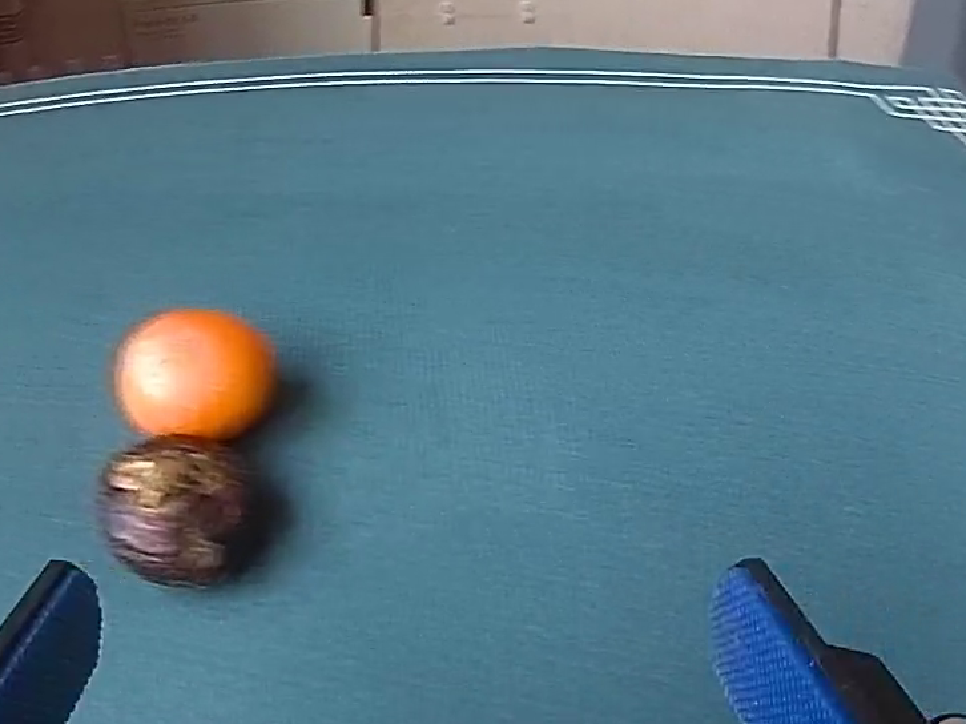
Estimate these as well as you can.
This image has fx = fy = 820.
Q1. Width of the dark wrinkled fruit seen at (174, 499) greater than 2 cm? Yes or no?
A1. Yes

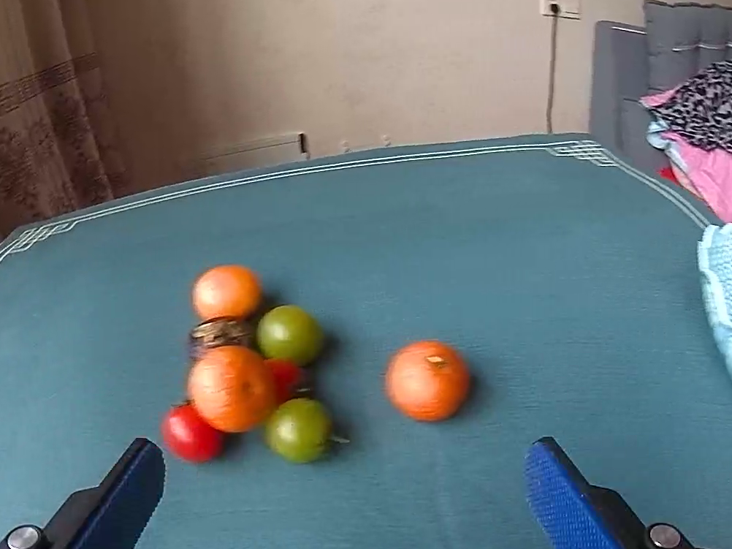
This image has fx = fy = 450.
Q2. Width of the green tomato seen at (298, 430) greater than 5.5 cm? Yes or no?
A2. No

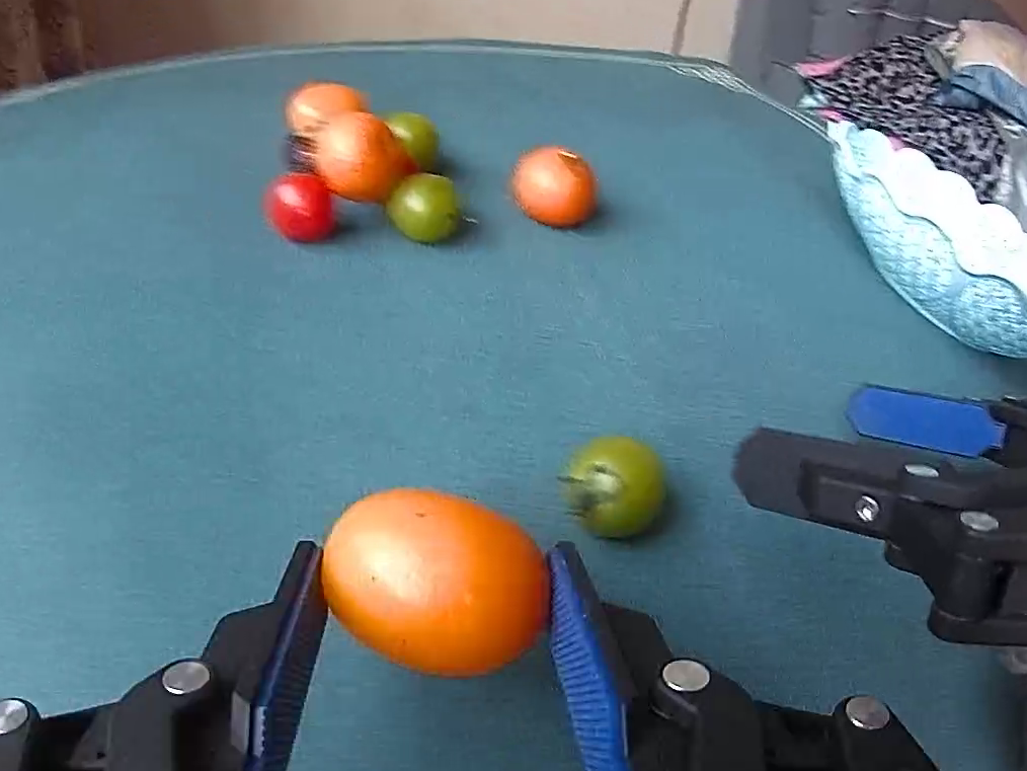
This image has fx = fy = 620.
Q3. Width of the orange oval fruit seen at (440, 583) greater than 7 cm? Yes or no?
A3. No

